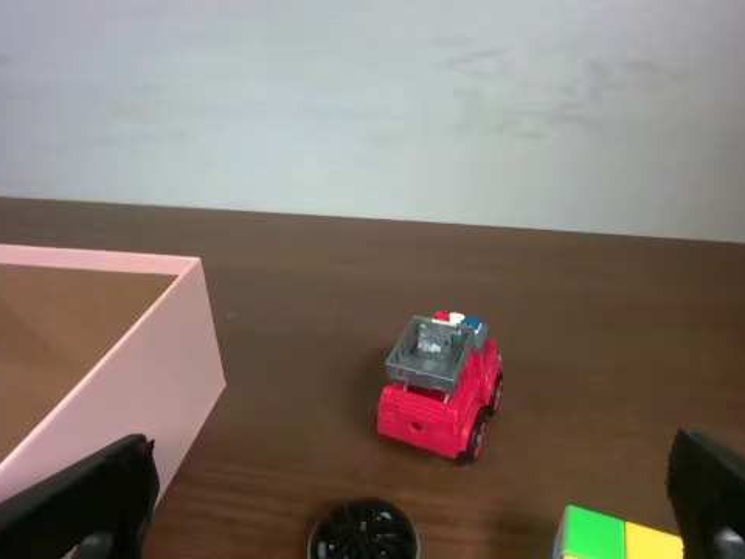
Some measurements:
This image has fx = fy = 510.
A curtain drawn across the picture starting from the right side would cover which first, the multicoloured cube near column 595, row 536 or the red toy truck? The multicoloured cube.
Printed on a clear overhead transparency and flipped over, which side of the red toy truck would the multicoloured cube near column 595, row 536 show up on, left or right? Left.
